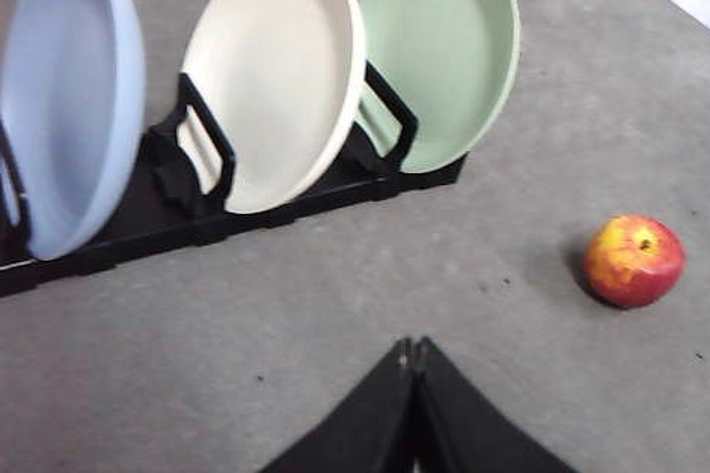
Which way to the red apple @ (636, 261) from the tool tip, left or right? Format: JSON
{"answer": "right"}
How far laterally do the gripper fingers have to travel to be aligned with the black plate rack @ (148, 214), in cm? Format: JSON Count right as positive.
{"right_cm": -19.8}
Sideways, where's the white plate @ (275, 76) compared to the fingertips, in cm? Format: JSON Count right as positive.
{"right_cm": -10.9}
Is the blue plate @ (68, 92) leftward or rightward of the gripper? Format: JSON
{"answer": "left"}
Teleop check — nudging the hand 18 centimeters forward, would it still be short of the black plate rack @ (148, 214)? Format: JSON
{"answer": true}
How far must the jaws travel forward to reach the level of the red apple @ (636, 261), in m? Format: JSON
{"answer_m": 0.368}
